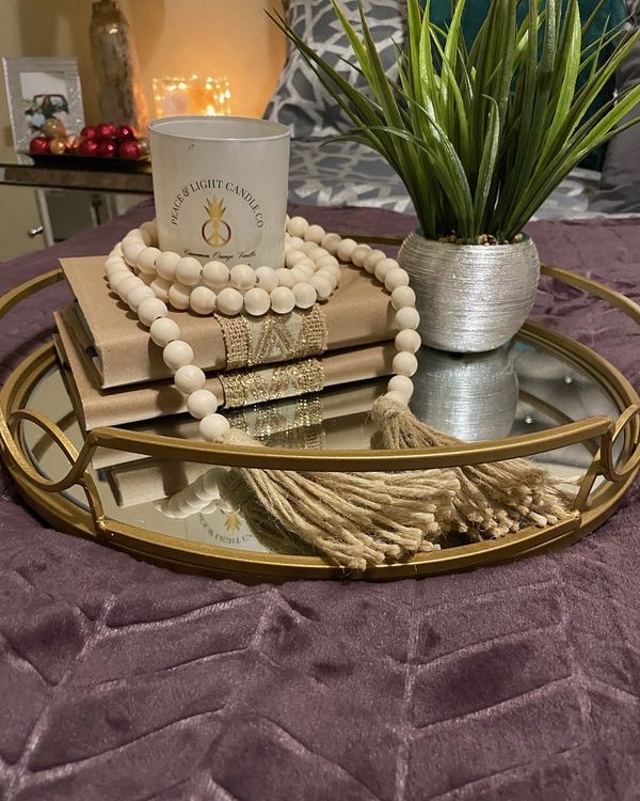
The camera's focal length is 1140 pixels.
[INFO] real distance the burlap ribbon on book at (273, 338) to the glass candle holder at (221, 188) (m): 0.098
[INFO] Euclidean distance point (56, 653) to the silver textured planter at (470, 291) (m): 0.355
[INFO] lens-to-silver textured planter at (470, 291) distance (m): 0.747
[INFO] point-to-point distance the beige linen-covered book at (221, 385)–the wooden bead garland at (254, 298) (m): 0.058
[INFO] depth at the wooden bead garland at (254, 298) (m): 0.709
[INFO] true distance point (0, 547) to point (165, 209) (m): 0.233
